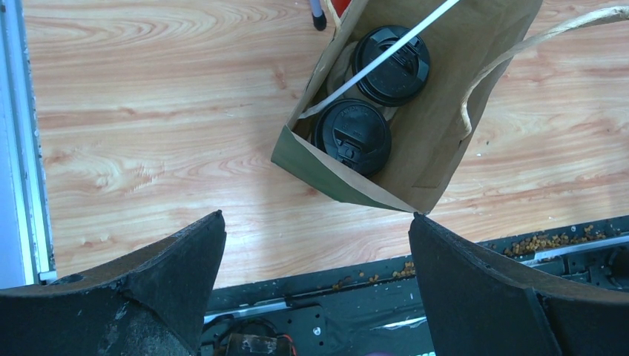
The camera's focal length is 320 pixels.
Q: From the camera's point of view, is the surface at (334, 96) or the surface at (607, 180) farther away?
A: Of the surface at (607, 180) and the surface at (334, 96), the one sitting further away is the surface at (607, 180).
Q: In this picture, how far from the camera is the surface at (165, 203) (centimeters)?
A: The camera depth at the surface at (165, 203) is 43.6 cm.
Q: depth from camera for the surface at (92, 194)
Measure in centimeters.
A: Along the camera's viewing axis, the surface at (92, 194) is 42.2 cm out.
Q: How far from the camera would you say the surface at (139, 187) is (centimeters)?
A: The image puts the surface at (139, 187) at a depth of 43.2 cm.
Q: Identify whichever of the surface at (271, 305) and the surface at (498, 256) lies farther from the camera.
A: Looking at the surface at (271, 305) and the surface at (498, 256), the one further back is the surface at (271, 305).
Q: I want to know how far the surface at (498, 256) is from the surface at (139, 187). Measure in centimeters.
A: The surface at (139, 187) lies at a distance from the surface at (498, 256) of about 44.9 cm.
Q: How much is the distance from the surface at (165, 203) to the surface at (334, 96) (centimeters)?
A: A string stretched from the surface at (165, 203) to the surface at (334, 96) would measure 27.6 cm.
